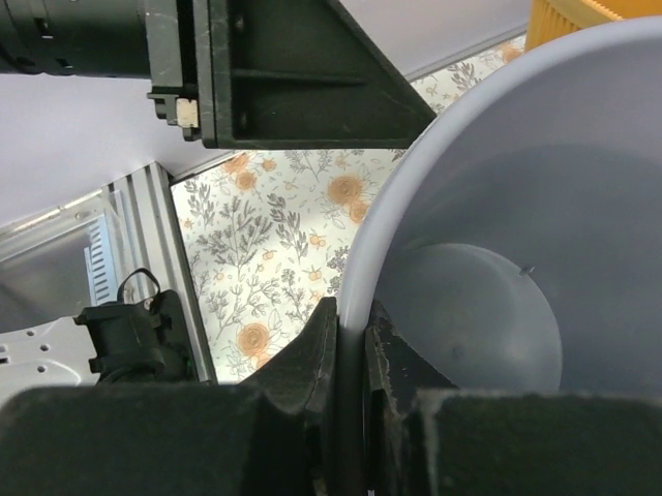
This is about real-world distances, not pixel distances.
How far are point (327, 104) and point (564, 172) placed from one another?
11.1 centimetres

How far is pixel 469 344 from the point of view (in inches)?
9.16

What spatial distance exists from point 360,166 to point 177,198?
26.2cm

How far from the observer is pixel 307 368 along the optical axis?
86mm

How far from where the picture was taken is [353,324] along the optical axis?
0.379 feet

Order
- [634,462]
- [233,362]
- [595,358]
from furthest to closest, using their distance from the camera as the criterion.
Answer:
1. [233,362]
2. [595,358]
3. [634,462]

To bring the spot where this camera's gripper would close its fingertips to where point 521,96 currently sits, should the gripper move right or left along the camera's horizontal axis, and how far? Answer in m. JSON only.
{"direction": "right", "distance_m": 0.055}

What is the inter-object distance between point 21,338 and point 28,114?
30.5 centimetres

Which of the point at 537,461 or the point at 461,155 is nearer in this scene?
the point at 537,461

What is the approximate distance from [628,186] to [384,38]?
49.4 centimetres

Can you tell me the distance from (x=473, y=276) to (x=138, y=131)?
54.1cm

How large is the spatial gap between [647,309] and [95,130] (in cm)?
63.0

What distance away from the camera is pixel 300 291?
54.8 centimetres

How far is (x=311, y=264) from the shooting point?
559 mm

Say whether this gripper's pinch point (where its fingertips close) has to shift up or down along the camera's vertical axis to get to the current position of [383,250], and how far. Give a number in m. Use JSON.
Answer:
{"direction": "up", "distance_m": 0.019}

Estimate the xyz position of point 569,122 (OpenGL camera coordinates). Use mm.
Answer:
(93, 49, -169)

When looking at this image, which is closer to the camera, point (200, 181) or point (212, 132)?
point (212, 132)

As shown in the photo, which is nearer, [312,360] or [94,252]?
[312,360]

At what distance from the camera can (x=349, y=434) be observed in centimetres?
10.3

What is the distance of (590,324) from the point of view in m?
0.229

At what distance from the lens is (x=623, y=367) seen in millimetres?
215

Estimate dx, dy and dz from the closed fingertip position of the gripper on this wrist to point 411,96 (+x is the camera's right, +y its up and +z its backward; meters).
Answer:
(0.023, 0.077, -0.018)

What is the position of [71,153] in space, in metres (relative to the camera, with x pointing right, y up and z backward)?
(-0.346, 0.127, -0.615)

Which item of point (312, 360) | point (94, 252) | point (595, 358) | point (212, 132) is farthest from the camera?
point (94, 252)

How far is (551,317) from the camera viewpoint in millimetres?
242

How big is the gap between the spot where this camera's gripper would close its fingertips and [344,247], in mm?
408

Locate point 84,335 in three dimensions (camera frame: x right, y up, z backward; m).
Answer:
(-0.220, -0.078, -0.408)
